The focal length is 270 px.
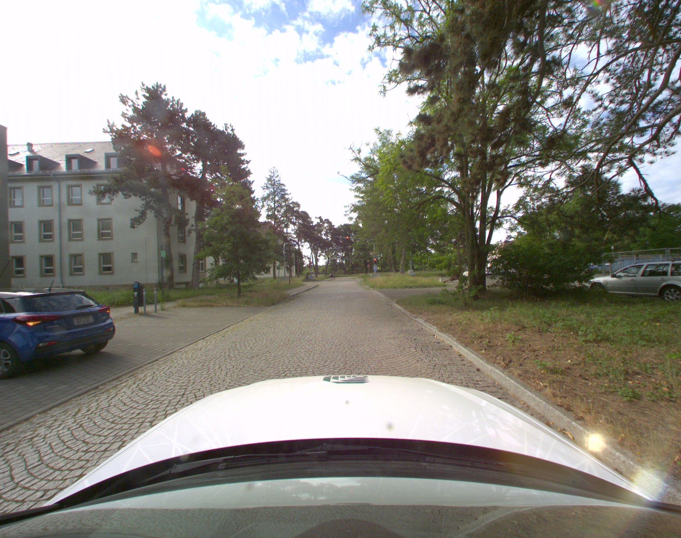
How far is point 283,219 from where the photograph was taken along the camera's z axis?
56.7m

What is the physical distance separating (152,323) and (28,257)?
30.6 m

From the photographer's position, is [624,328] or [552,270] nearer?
[624,328]

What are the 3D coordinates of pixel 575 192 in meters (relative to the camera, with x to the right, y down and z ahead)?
(7.18, -2.31, 8.37)

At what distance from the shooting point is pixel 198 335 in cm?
778

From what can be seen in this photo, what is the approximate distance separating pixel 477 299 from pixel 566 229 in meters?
3.83

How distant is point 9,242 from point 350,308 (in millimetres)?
19721

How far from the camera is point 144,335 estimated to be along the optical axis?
7.89 metres

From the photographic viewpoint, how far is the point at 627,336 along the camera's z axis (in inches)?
165

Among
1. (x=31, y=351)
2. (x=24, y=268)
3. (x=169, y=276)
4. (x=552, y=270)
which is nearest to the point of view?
(x=31, y=351)

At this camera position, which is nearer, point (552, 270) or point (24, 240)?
point (552, 270)

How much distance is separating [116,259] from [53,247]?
6480 mm

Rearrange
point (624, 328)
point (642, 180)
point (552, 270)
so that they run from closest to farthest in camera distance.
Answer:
point (624, 328)
point (642, 180)
point (552, 270)

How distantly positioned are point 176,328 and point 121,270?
25.1m

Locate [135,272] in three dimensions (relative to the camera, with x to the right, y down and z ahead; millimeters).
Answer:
(-20474, 415, 27492)

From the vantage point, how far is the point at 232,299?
1623 cm

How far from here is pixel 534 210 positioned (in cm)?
967

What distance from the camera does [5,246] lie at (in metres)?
15.4

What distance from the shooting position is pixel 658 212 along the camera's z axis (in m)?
8.24

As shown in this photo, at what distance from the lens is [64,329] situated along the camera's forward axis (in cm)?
517

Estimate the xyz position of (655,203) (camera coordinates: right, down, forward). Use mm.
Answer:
(9324, -1900, 8114)

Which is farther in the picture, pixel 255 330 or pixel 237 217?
pixel 237 217

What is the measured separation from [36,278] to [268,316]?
32714mm
